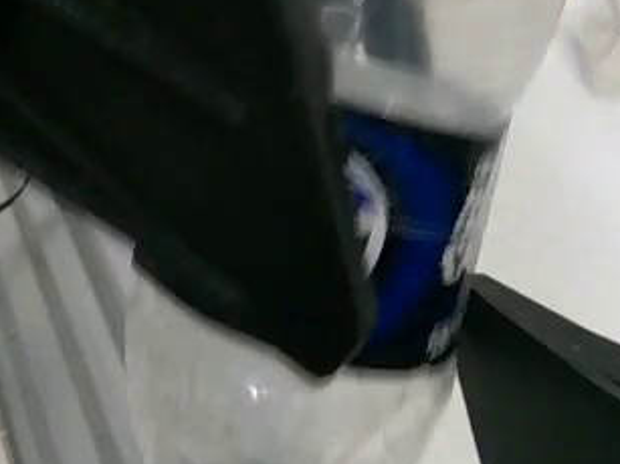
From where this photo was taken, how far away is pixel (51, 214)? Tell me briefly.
The distance between the lens and pixel (51, 214) is 478 mm.
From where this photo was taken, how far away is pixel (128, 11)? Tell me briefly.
The distance between the lens and pixel (128, 11) is 104 mm.
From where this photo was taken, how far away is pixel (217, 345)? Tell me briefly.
The distance between the lens and pixel (217, 345) is 123 mm.
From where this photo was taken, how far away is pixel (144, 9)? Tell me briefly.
The distance between the lens and pixel (144, 9) is 104 mm.
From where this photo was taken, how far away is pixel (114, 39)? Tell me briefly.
The distance between the lens and pixel (114, 39) is 105 mm.
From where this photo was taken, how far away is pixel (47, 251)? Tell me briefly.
The distance between the lens and pixel (47, 251) is 461 mm.
